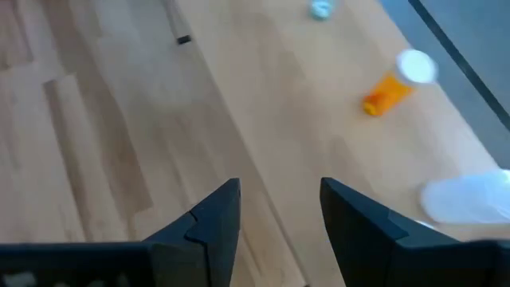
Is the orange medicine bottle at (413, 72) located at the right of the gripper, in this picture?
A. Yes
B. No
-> A
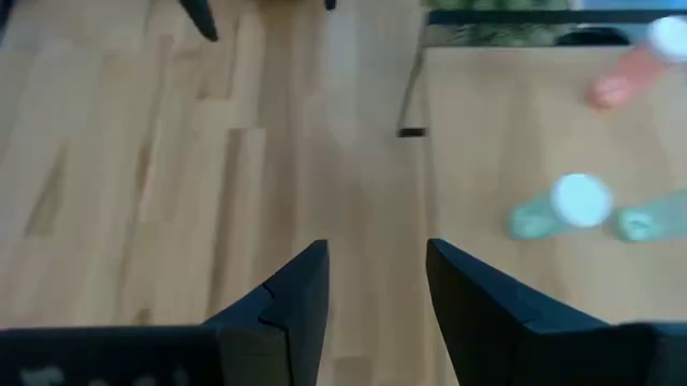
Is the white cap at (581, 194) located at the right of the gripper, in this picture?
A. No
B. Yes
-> B
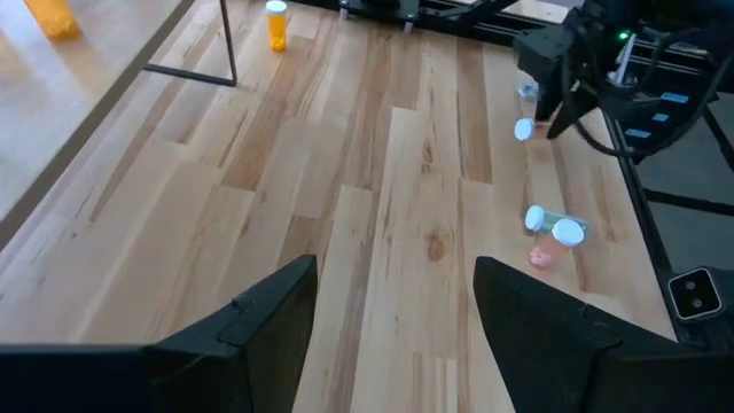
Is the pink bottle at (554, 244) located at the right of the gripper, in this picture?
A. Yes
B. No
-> A
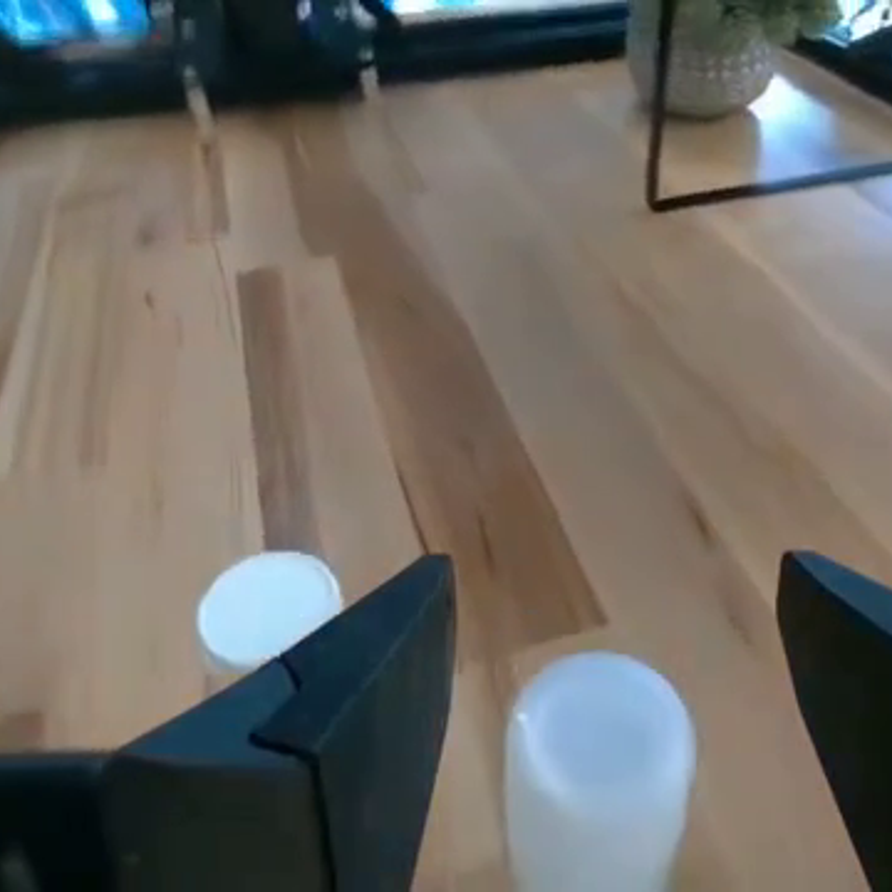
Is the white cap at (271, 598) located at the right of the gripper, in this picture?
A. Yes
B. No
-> B
